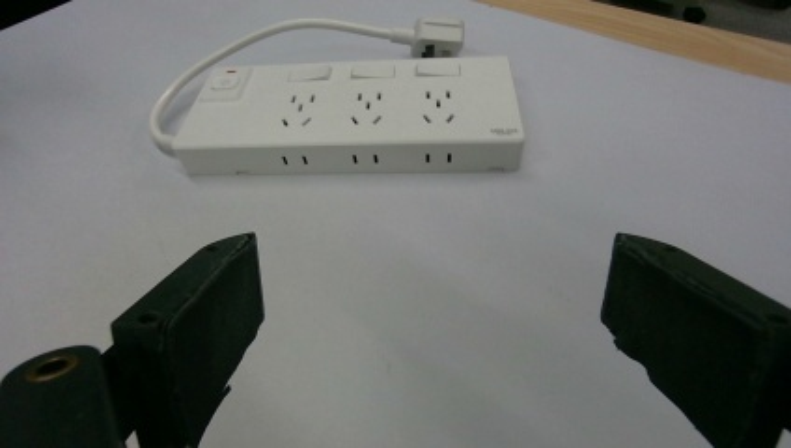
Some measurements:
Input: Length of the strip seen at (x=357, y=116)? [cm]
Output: 21.1 centimeters
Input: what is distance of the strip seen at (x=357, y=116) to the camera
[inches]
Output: 9.8 inches
